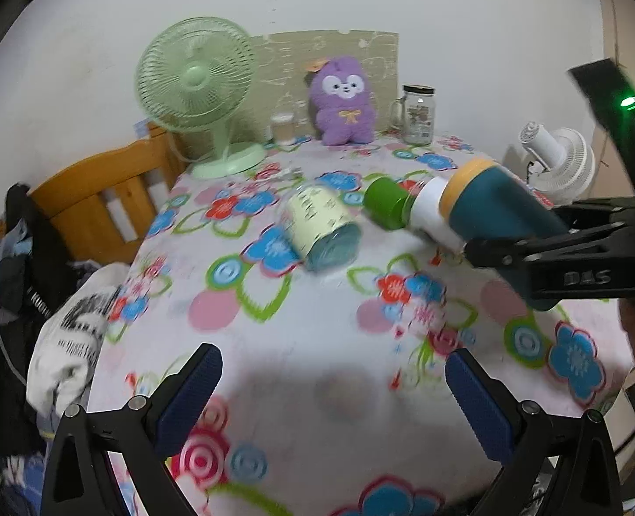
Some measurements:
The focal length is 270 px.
### I'm trying to tell which is farther from the camera, the surface at <280, 177> or the surface at <451, 481>.
the surface at <280, 177>

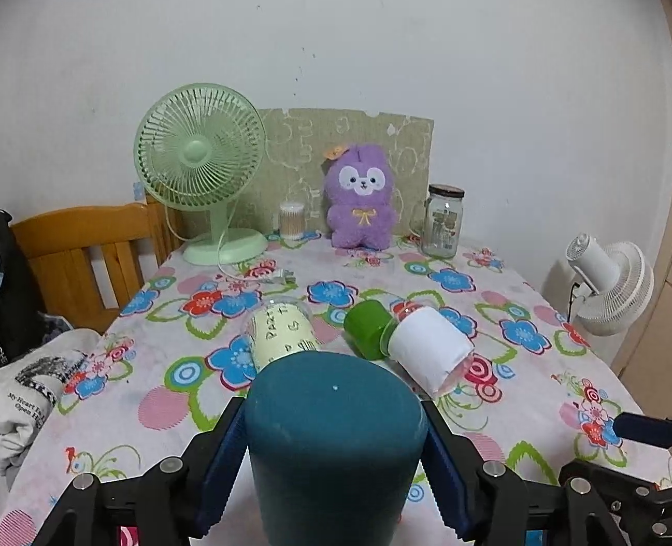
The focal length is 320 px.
### I'm trying to tell which is farther from the camera, the surface at <479, 362> or the surface at <283, 182>.
the surface at <283, 182>

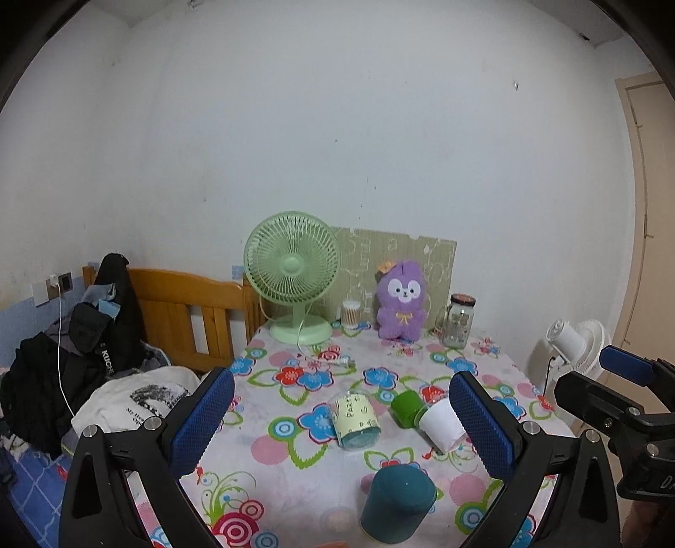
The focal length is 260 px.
### I'm trying to tell which is farther from the camera, the surface at <224, 494> or the surface at <269, 252>.
the surface at <269, 252>

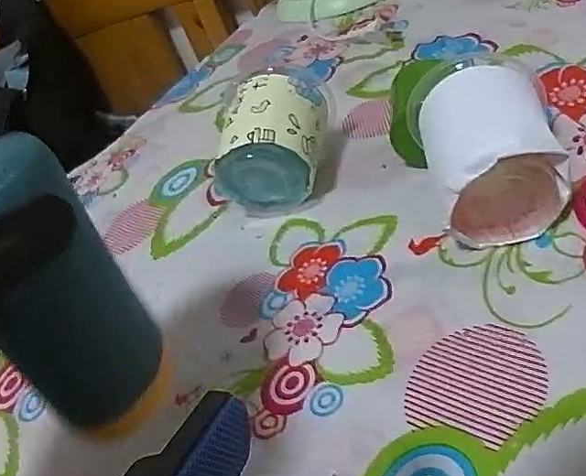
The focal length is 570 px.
### I'm trying to tell which is farther from the camera, the surface at <296, 167> or the surface at <437, 438>.
the surface at <296, 167>

